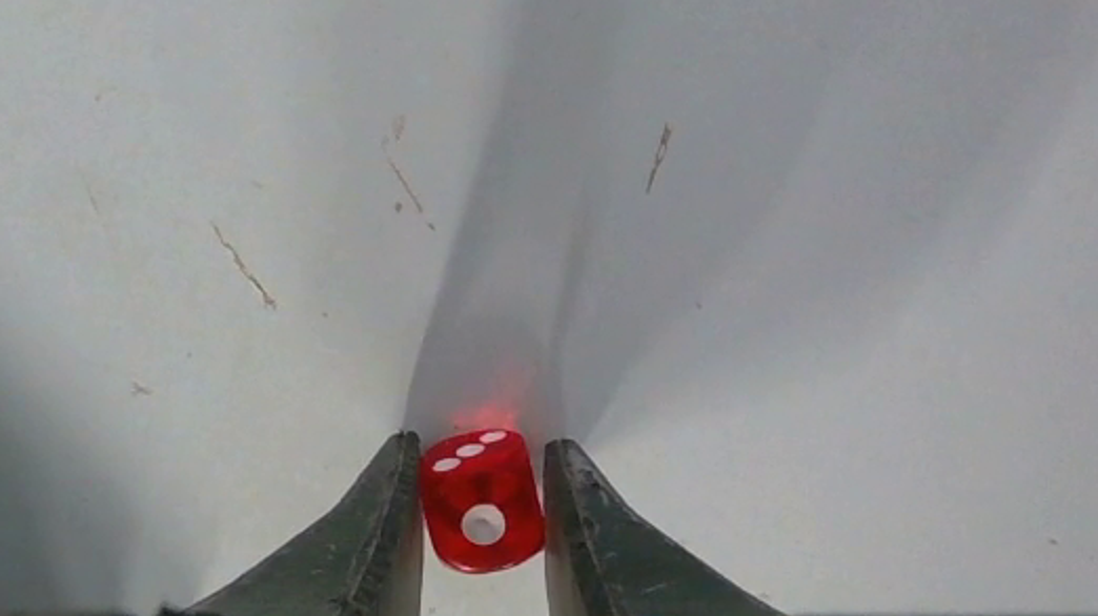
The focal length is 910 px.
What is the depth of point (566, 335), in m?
0.147
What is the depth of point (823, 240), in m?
0.144
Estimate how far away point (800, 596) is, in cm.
16.2
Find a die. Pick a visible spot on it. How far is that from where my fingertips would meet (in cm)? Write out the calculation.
Where the fingertips would meet: at (482, 455), depth ≈ 14.9 cm
Die: at (476, 471), depth ≈ 13.6 cm
Ahead = object depth - fingertip depth = 13.6 - 14.9 = -1.3 cm
Right of the fingertips ≈ -0.1 cm
Down from the fingertips ≈ 0.1 cm
Distance = sqrt(ahead^2 + right^2 + down^2) = sqrt((-1.3)^2 + (-0.1)^2 + 0.1^2) = 1.3 cm
